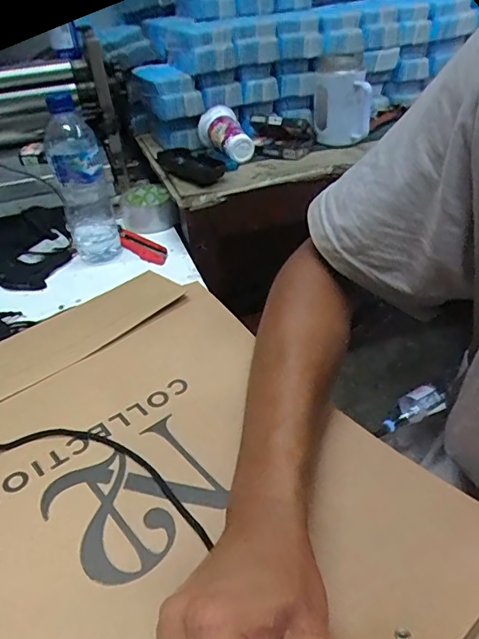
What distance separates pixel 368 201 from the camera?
36.3cm

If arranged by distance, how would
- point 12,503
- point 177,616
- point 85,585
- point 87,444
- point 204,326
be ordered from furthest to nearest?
point 204,326
point 87,444
point 12,503
point 85,585
point 177,616

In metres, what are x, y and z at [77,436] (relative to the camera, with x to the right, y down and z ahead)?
(-0.128, 0.093, 0.393)

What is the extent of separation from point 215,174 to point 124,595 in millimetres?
557

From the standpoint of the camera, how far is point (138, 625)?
294 millimetres

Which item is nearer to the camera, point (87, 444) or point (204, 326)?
point (87, 444)

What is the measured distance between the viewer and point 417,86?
3.044ft

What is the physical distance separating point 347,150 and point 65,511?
26.78 inches

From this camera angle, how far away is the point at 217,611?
221 mm

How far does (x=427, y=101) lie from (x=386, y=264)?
0.379ft

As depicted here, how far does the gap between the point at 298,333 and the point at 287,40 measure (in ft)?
2.013

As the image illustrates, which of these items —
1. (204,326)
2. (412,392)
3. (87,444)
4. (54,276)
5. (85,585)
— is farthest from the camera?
(412,392)

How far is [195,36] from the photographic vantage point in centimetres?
79.7

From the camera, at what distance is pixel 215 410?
417mm

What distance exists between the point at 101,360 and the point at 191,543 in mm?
200

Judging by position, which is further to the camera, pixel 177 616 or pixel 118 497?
pixel 118 497

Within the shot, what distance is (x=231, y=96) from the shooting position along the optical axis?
0.810 m

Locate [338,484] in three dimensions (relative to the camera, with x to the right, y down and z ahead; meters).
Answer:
(0.071, 0.119, 0.357)

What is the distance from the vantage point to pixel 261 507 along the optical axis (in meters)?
0.285

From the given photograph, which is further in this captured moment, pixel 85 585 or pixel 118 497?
pixel 118 497

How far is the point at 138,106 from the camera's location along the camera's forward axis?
34.44 inches

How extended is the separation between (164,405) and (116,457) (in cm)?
6.3

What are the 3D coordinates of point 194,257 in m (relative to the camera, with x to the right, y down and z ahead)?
(-0.064, -0.088, 0.707)
